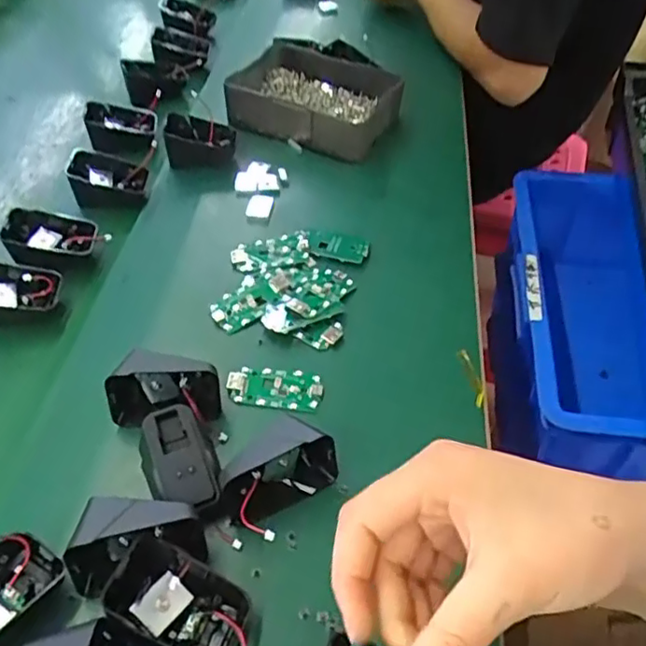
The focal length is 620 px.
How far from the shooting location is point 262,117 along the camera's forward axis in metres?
0.640

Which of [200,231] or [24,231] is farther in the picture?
[200,231]

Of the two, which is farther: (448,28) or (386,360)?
(448,28)

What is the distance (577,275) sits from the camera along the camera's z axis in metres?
0.902

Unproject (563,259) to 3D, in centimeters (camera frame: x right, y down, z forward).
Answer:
(34.3, -9.0, 88.6)

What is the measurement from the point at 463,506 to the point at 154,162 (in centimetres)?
50.3

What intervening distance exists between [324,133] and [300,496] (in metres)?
0.376

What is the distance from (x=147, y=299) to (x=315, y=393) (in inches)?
6.22

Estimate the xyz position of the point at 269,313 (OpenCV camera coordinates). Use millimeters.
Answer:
(-40, -7, 468)

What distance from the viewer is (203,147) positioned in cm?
59.3

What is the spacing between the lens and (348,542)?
0.235 m

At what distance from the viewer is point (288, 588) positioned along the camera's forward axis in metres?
0.343

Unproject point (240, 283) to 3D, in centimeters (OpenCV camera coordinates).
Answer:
(-6.6, -3.2, 49.5)

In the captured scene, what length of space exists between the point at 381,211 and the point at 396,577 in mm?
394

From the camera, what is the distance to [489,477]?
23.3cm

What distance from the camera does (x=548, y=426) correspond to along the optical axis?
0.558 metres

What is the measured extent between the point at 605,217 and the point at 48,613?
30.51 inches

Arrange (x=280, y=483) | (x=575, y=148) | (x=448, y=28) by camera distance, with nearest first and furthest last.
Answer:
1. (x=280, y=483)
2. (x=448, y=28)
3. (x=575, y=148)

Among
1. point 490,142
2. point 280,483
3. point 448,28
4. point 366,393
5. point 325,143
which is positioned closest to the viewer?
point 280,483

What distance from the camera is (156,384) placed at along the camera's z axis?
1.319 feet

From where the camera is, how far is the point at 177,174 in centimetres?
60.4

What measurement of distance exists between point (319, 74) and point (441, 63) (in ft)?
0.519
